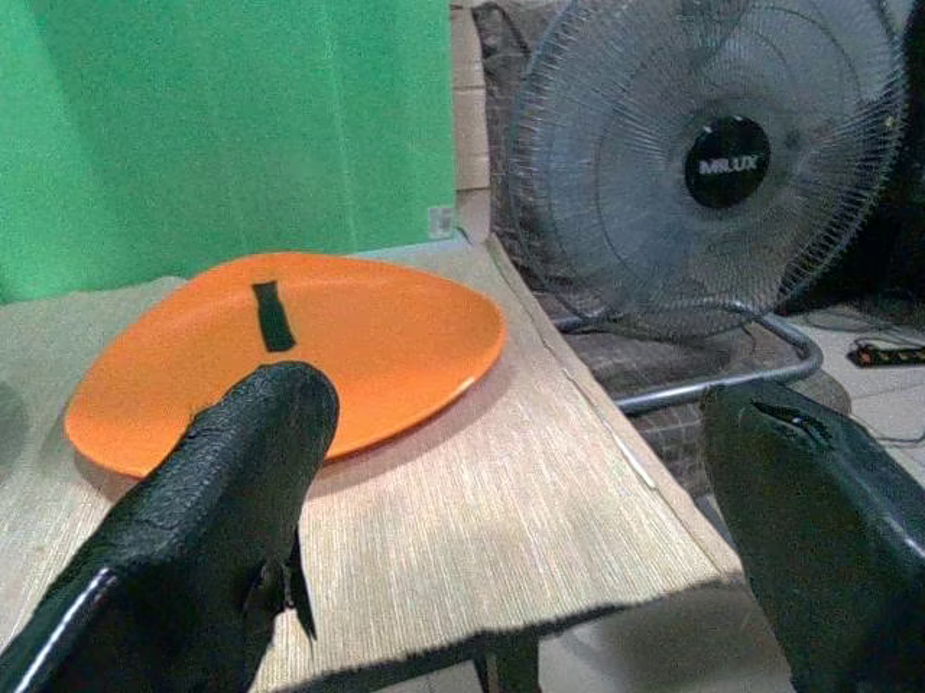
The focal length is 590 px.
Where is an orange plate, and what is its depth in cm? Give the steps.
Pixel: (152, 374)
Edge pixels: (86, 376), (503, 335)
Span in the image = √((503 − 86)² + (376 − 335)²) = 419 px
Actual span ≈ 23.0 cm
Distance from the camera = focal length × actual span ÷ span in the image = 590 × 23.0 ÷ 419 = 32.4 cm
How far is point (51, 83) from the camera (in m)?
0.38
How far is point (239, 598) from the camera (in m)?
0.07
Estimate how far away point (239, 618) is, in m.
0.07
